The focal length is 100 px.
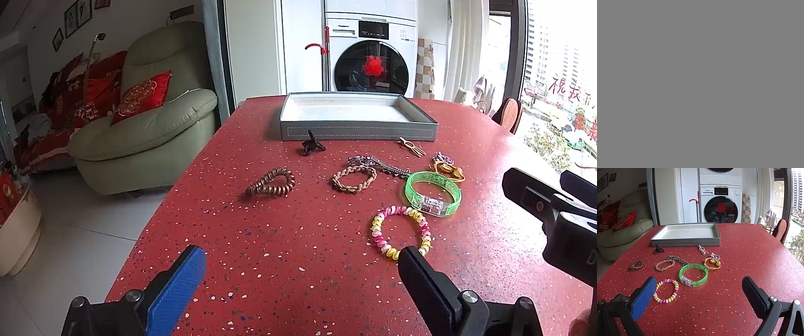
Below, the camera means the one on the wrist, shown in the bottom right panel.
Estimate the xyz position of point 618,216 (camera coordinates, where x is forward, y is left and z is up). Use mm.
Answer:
(1316, 1506, 633)

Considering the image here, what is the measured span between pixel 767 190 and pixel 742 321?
1.360 m

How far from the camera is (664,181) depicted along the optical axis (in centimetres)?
91.3

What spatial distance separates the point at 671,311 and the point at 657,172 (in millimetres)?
1341

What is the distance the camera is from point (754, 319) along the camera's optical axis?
145mm

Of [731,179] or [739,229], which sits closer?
[739,229]

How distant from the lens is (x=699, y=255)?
0.347 metres

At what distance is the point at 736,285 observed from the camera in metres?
0.227

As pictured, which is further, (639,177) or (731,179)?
(639,177)

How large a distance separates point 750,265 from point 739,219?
1.311 metres

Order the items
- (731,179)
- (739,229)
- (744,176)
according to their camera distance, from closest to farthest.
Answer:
(739,229)
(731,179)
(744,176)

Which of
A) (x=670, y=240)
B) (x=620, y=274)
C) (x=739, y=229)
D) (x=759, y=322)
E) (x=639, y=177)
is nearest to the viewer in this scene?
(x=759, y=322)

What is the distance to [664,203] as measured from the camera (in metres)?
1.067

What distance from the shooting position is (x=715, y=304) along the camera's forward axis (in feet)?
0.619

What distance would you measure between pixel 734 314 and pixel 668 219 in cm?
123.5

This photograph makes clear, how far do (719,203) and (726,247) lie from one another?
44.25 inches

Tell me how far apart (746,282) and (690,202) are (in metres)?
1.457

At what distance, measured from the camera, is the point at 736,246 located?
385 millimetres

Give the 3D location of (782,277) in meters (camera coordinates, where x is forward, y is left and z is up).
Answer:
(0.219, -0.241, -0.079)

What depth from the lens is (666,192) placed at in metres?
0.993

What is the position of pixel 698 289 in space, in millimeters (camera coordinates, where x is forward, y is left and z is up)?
(225, 5, -88)

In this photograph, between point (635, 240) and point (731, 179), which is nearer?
point (635, 240)

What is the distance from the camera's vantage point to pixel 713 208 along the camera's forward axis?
4.358 ft
